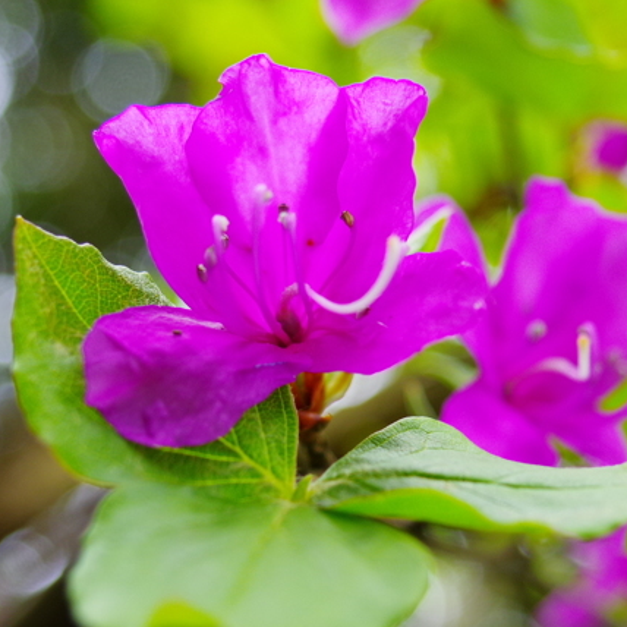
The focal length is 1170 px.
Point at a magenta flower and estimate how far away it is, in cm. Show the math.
Position in the image: (271, 251)
Edges: (117, 431), (412, 82)
Size in the image = √((412 - 117)² + (431 - 82)²) = 457 px
Physical size ≈ 4.7 cm
Distance from the camera = focal length × physical size / size in the image = 1170 × 4.7 / 457 = 12.0 cm
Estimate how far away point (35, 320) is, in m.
0.113
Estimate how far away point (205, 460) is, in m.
0.118
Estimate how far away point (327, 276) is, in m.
0.128
